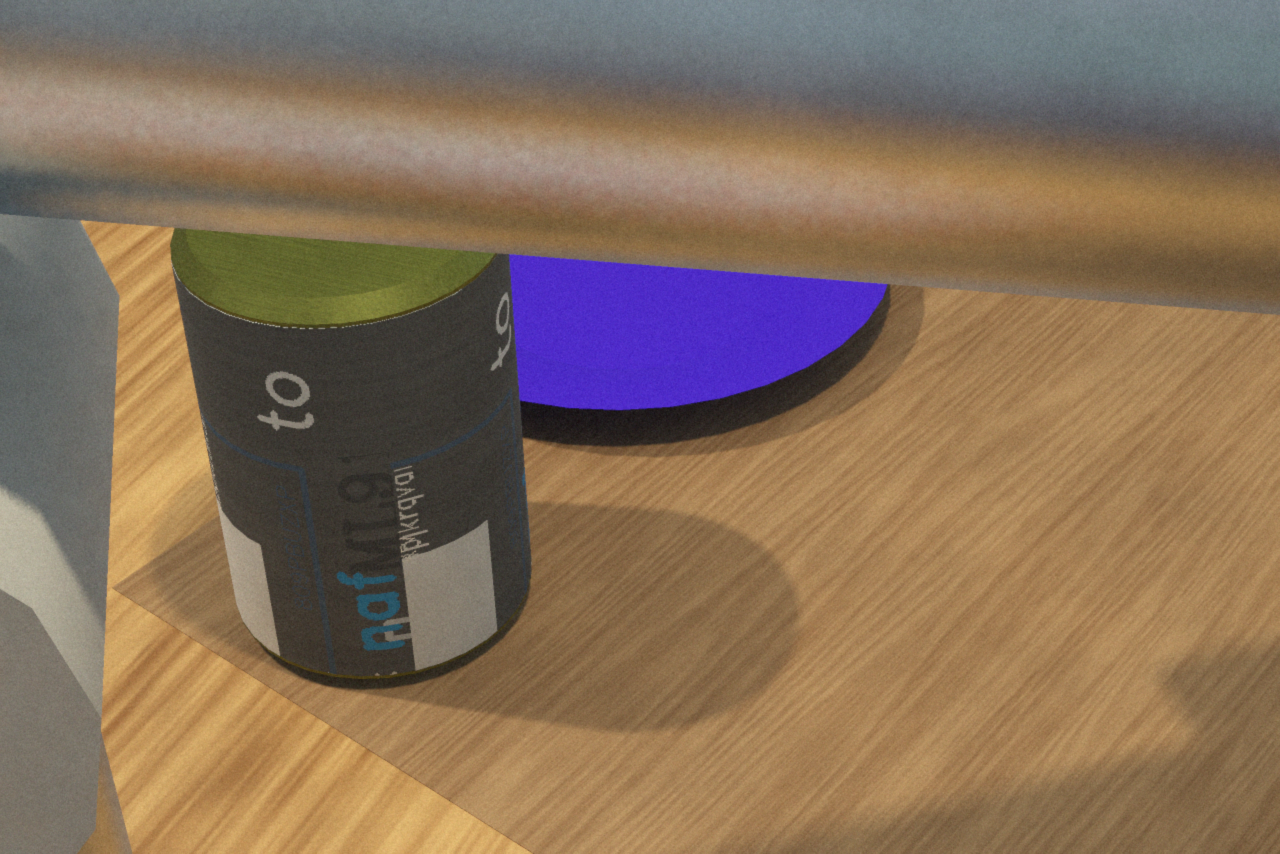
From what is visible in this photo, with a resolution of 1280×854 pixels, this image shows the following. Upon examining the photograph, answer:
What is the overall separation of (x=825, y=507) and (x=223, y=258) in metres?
0.180

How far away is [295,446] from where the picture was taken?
448 millimetres

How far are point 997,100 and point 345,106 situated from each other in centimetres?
8.4

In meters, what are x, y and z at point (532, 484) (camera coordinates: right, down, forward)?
(-0.029, 0.015, 0.553)

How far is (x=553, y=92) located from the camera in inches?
9.58

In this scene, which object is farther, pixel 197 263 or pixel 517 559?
pixel 517 559

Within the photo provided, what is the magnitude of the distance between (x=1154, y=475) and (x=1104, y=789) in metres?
0.116

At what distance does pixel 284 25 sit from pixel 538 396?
12.99 inches

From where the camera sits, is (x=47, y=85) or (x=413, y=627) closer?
(x=47, y=85)

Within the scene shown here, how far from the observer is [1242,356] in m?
0.591

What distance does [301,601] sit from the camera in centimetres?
47.8

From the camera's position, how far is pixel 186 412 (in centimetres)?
58.2

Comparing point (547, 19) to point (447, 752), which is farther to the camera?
point (447, 752)

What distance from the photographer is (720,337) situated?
59.8 centimetres

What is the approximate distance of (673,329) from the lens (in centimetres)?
60.2

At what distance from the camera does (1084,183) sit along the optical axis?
0.899ft

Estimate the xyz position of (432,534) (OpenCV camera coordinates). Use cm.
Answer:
(-4.7, 2.4, 46.8)
